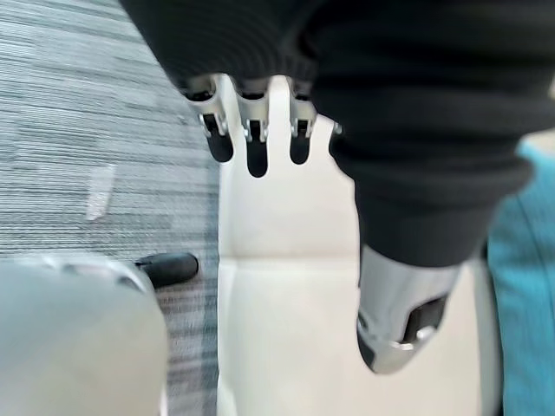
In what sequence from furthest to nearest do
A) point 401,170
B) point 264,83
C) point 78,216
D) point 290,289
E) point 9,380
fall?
point 78,216, point 290,289, point 9,380, point 264,83, point 401,170

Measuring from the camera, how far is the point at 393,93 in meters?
0.05

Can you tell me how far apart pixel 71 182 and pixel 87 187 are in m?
0.03

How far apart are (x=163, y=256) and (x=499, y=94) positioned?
0.59 m

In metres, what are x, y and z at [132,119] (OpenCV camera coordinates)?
(-0.338, -0.212, 0.580)

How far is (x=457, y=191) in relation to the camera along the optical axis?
0.177 ft

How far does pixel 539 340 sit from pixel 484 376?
3.00 inches

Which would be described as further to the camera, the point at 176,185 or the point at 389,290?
the point at 176,185

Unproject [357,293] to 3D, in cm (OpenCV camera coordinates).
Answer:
(7.3, 7.9, 27.0)

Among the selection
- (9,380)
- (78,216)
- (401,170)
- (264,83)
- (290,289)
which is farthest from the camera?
(78,216)

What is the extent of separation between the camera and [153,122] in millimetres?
592

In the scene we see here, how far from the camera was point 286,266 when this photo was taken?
11.07 inches

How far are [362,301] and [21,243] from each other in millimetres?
654

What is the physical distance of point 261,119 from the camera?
15.9 cm

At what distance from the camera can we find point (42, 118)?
529mm

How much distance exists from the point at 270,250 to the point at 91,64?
0.61 metres

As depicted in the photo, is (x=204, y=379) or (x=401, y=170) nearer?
(x=401, y=170)

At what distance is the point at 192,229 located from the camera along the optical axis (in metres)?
0.58

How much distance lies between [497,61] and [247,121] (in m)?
0.14

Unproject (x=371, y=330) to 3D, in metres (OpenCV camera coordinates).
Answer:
(0.027, 0.036, 0.082)

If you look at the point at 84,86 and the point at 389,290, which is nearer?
the point at 389,290

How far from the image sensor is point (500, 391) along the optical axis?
12.48 inches

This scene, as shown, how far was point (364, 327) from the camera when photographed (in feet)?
0.28
